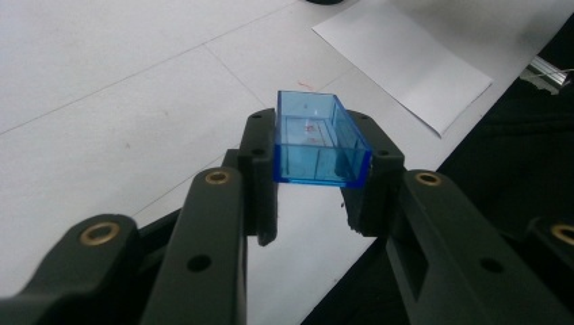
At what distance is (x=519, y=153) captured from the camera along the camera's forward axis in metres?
0.262

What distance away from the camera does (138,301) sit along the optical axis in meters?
0.060

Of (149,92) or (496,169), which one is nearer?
(149,92)

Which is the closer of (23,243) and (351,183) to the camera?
(351,183)

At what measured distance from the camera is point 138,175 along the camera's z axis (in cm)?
18.1

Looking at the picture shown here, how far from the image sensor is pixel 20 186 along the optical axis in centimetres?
16.6

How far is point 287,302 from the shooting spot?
16.4cm

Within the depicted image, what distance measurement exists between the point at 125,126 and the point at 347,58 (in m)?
0.189

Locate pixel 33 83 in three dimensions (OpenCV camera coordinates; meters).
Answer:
(-0.172, -0.054, 0.197)

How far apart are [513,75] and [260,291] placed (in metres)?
0.321

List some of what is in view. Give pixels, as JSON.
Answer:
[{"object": "clear blue rectangular cap", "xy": [314, 125]}]

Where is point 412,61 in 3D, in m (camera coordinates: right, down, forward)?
(0.118, -0.096, 0.277)

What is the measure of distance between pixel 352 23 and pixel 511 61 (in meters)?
0.174

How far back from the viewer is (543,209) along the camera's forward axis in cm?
22.2

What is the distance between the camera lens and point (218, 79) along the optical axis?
0.746 ft

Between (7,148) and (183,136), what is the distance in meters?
0.100

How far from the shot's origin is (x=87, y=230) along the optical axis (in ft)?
0.199

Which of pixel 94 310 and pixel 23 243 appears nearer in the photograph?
pixel 94 310
